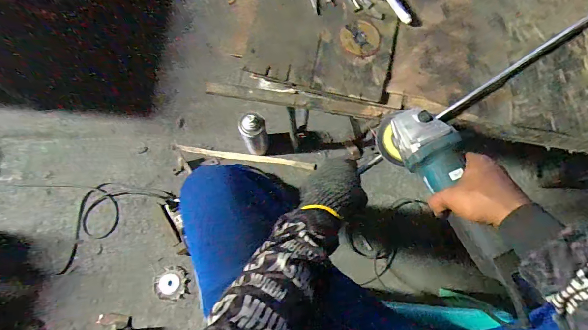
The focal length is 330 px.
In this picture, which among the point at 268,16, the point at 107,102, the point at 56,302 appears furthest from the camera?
the point at 107,102

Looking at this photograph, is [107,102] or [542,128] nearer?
[542,128]

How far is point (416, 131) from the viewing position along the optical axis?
17.55 inches

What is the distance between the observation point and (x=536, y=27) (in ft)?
1.917

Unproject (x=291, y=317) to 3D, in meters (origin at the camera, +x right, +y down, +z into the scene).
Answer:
(-0.003, 0.150, 0.323)

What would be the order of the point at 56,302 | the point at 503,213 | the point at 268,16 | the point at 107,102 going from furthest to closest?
the point at 107,102 > the point at 56,302 > the point at 268,16 > the point at 503,213

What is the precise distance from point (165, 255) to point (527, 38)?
947mm

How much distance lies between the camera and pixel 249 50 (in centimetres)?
52.7

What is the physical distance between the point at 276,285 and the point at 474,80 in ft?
1.563

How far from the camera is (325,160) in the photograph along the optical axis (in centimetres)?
92.0

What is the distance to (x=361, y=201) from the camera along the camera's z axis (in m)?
0.886

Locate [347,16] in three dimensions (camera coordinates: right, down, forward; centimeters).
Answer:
(9.2, -25.6, 56.3)

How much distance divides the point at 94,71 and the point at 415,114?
2.499 feet

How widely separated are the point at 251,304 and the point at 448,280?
0.697 m

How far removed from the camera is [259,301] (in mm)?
315

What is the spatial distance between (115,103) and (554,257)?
0.933 meters

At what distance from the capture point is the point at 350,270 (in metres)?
0.822

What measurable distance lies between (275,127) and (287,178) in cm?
14.6

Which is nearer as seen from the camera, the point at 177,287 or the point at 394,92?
the point at 394,92

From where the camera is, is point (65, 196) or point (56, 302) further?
point (65, 196)

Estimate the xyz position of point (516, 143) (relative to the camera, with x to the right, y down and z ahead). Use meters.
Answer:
(0.369, -0.035, 0.541)

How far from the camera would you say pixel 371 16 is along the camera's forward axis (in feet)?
1.864

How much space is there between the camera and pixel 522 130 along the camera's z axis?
54.0 centimetres
